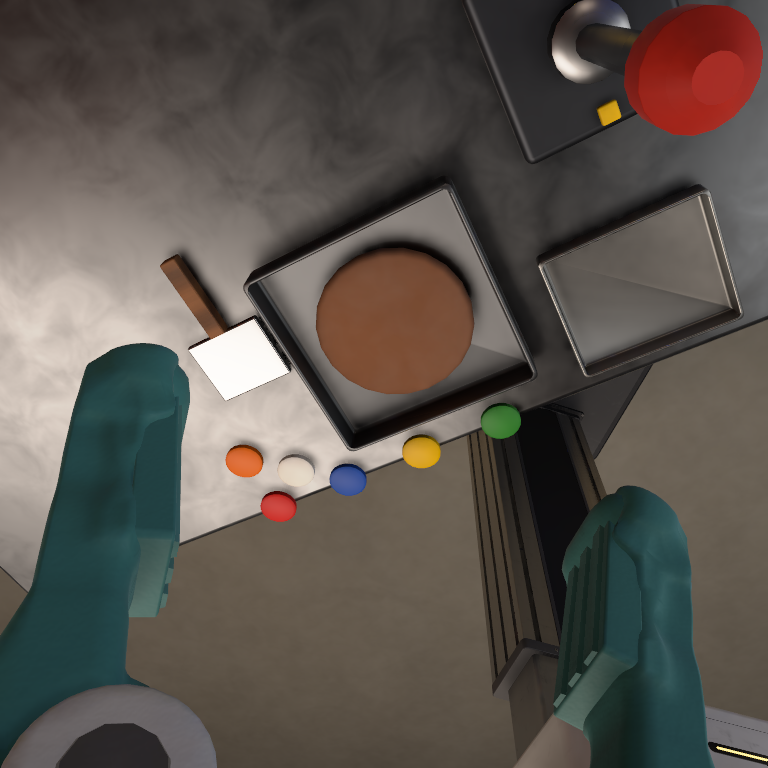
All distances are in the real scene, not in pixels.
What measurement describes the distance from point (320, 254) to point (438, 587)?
5.331 feet

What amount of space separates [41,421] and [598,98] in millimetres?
676

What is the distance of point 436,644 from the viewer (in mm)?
2206

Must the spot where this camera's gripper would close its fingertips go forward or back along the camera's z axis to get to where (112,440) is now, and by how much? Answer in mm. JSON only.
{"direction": "back", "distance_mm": 29}

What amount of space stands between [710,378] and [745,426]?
0.608 feet

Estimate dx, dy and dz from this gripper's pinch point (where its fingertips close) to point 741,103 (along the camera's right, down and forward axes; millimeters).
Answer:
(166, -145, 190)

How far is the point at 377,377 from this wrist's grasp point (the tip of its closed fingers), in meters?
0.57

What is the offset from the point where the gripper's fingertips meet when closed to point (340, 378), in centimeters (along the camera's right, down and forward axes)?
(-4.8, -2.1, 60.0)

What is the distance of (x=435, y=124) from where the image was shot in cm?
59.2

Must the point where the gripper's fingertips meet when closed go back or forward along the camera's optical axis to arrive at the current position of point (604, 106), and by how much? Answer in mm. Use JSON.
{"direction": "forward", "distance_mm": 427}

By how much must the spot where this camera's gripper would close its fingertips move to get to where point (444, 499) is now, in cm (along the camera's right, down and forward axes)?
(17.0, 31.2, 177.4)

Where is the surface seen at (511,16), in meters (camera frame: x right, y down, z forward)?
(0.100, -0.289, 0.527)

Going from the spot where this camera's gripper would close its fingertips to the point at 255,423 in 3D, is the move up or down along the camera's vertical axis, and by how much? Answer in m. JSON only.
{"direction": "down", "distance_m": 0.030}

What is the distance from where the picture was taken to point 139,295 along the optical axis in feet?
2.26

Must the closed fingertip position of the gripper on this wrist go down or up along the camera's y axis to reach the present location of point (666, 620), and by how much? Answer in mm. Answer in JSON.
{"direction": "down", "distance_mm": 21}

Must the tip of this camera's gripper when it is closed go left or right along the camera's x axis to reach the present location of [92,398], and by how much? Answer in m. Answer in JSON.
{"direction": "left", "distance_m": 0.043}

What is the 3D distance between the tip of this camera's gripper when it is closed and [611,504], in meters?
0.04

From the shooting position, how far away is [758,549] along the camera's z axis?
193.5 centimetres

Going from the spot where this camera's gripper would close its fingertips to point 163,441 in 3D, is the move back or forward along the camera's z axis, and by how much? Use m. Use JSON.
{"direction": "back", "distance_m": 0.026}

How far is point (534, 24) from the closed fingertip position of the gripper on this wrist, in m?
0.52
